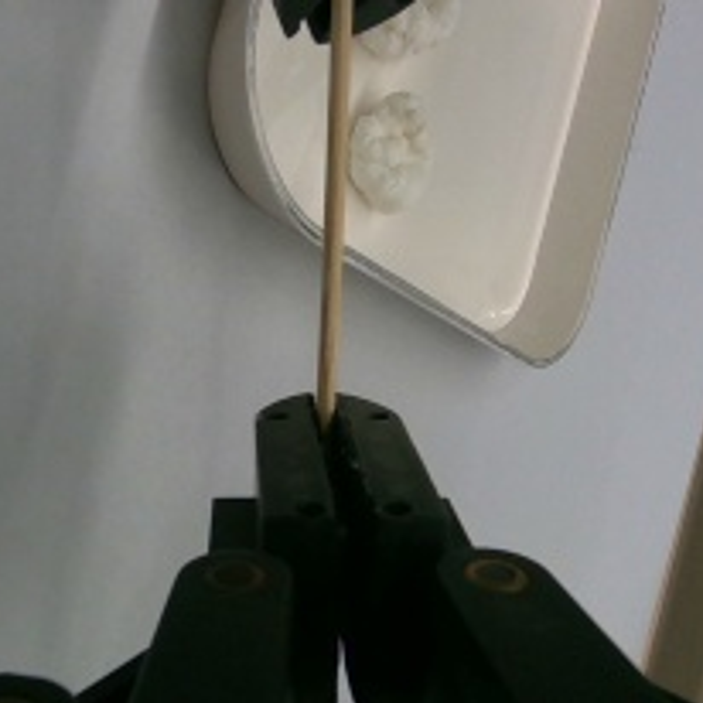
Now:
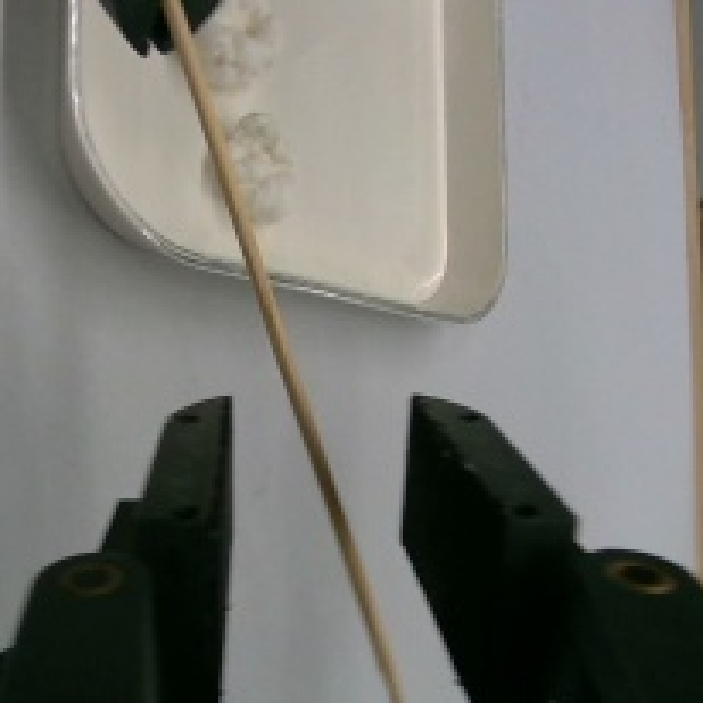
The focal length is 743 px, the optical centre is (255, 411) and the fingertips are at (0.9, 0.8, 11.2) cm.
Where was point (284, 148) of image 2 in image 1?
[426, 138]
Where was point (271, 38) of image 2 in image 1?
[445, 18]
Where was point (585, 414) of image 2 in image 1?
[596, 480]
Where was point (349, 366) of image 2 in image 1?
[412, 381]
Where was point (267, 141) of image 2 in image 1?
[411, 127]
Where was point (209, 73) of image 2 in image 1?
[371, 40]
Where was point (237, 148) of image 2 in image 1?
[377, 125]
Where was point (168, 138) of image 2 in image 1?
[316, 96]
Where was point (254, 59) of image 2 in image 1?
[422, 35]
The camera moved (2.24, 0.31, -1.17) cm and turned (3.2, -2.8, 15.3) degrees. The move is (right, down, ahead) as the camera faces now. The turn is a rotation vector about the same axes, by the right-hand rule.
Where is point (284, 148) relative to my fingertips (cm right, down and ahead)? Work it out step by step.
Same point in image 1: (426, 138)
Lens distortion: small
Corrected for the turn = (426, 138) rotated by (-3.2, 2.8, -15.3) degrees = (388, 142)
Disparity in x = 388 − 284 = 104 px
Pixels from centre = 388 − 255 = 133 px
Depth = (focal length × move right − pixels from centre × move ahead) ÷ disparity = (743 × 2.24 − 133 × (-1.17)) ÷ 104 = (1664.32 − (-155.61)) ÷ 104 = 1819.93 ÷ 104 = 17.5 cm
Right of the camera = (x − centre x) × depth ÷ focal length = (284 − 255) × 17.5 ÷ 743 = 0.7 cm
Down from the camera = (y − centre y) × depth ÷ focal length = (148 − 411) × 17.5 ÷ 743 = -6.2 cm
From the fingertips = (right, down, depth) − fingertips = (0.7, -6.2, 17.5) − (0.9, 0.8, 11.2) = (-0.2, -7.0, 6.3) cm
Between the fingers? no
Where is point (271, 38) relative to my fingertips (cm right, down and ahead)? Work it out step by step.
Same point in image 1: (445, 18)
Lens distortion: small
Corrected for the turn = (445, 18) rotated by (-3.2, 2.8, -15.3) degrees = (374, 26)
Disparity in x = 374 − 271 = 103 px
Pixels from centre = 374 − 255 = 119 px
Depth = (focal length × move right − pixels from centre × move ahead) ÷ disparity = (743 × 2.24 − 119 × (-1.17)) ÷ 103 = (1664.32 − (-139.23)) ÷ 103 = 1803.55 ÷ 103 = 17.5 cm
Right of the camera = (x − centre x) × depth ÷ focal length = (271 − 255) × 17.5 ÷ 743 = 0.4 cm
Down from the camera = (y − centre y) × depth ÷ focal length = (38 − 411) × 17.5 ÷ 743 = -8.8 cm
From the fingertips = (right, down, depth) − fingertips = (0.4, -8.8, 17.5) − (0.9, 0.8, 11.2) = (-0.5, -9.6, 6.3) cm
Between the fingers? no
